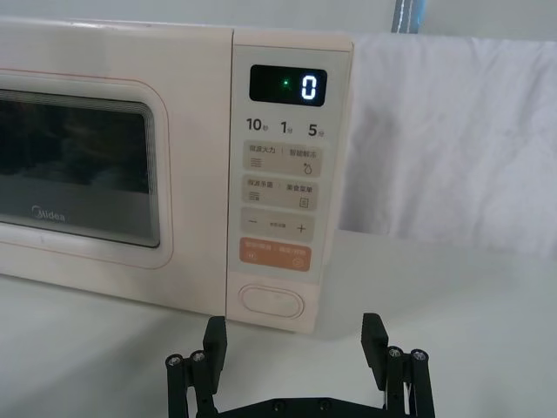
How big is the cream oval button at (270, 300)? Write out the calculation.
Real span ≈ 5.5 cm
Endpoints: (239, 296), (303, 306)
Apparent span = √((303 − 239)² + (306 − 296)²) = 65 px
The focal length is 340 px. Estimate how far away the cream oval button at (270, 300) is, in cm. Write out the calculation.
Depth = focal length × real span ÷ apparent span = 340 × 5.5 ÷ 65 = 28.8 cm
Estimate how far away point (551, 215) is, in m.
0.55
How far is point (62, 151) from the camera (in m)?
0.28
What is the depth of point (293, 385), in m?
0.27
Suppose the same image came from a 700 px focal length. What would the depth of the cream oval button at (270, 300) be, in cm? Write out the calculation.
Depth = focal length × real span ÷ apparent span = 700 × 5.5 ÷ 65 = 59.2 cm
